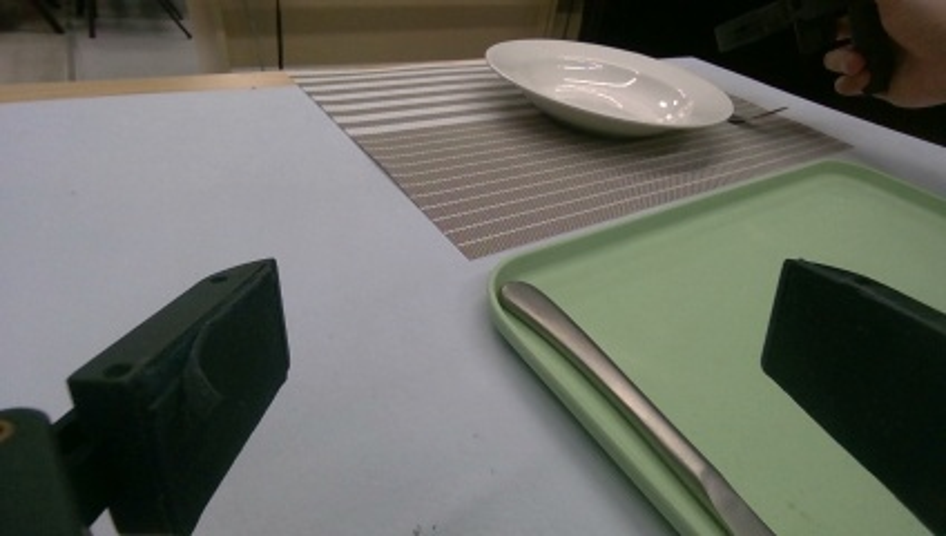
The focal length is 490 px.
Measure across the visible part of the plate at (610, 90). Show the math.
Real size: about 19.4 cm
Opposite edges: (492, 68), (731, 116)
Apparent size = sqrt((731 - 492)^2 + (116 - 68)^2) = 244 px
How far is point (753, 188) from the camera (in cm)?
33.7
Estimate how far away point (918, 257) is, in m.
0.304
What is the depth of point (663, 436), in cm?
16.6
